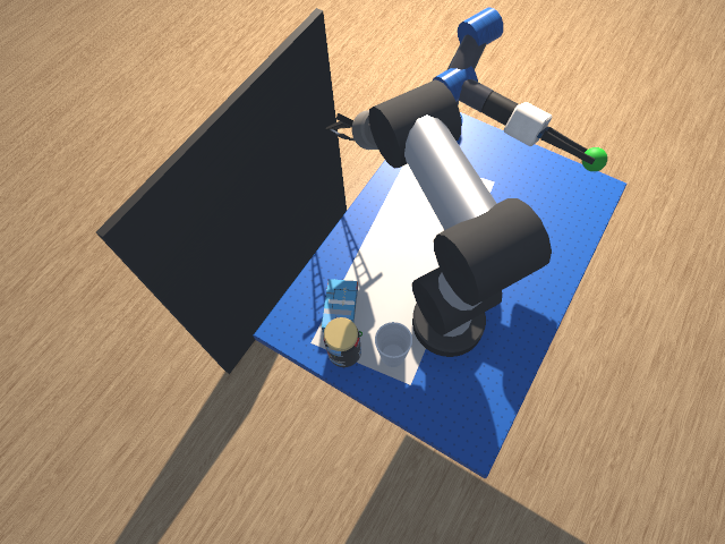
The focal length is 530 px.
Q1. nearer the camera? the cup near [393, 343] or pixel [218, 316]
Tell me briefly.
A1. Looks like the cup near [393, 343].

Q2. Along the viewing direction, how far away is the ball near [598, 160] in inches? Answer in a sentence.
A2. It's roughly 35.5 inches from the lens.

Q3. Please compute the straight-line distance between the jar near [342, 342] and the cup near [393, 343]. Use inches. Tell me briefly.
A3. About 5.4 inches.

Q4. Camera-to-jar near [342, 342] range in inches? Tell me briefly.
A4. 36.3 inches or so.

Q5. Determine whether pixel [159, 65] or the box near [340, 300] is closer to the camera. Tell me briefly.
A5. The box near [340, 300], I think.

Q6. Estimate the real-world distance between the box near [340, 300] and the ball near [598, 160]. Use inches. Tell me briefly.
A6. Just about 21.1 inches.

Q7. From this vantage point, how far off is pixel [85, 126] in inches? Answer in a sentence.
A7. I'd estimate 93.7 inches.

